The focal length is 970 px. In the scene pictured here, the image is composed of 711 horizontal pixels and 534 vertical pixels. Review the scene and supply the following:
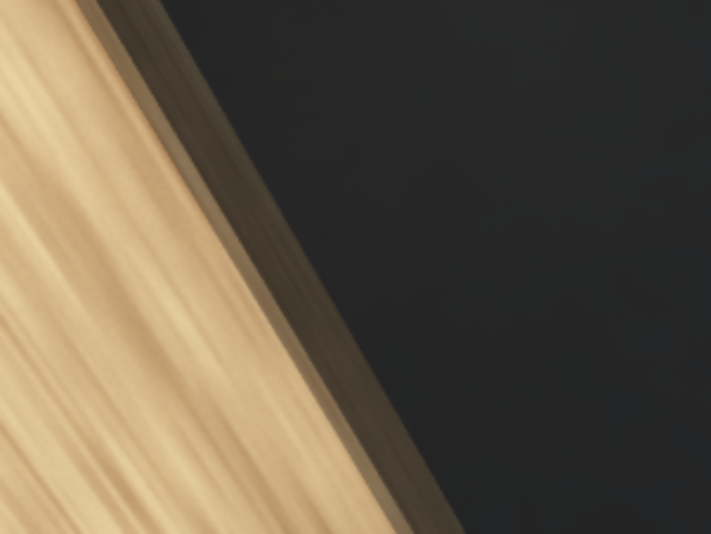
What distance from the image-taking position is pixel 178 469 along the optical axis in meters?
0.167

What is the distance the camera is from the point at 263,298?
0.156 meters

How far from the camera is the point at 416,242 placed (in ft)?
3.558

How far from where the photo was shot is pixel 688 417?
109.8 centimetres

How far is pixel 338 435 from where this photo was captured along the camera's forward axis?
0.161 m

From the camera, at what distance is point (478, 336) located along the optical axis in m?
1.107

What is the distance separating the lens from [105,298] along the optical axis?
15.9 cm

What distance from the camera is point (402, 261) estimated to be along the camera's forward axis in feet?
3.587
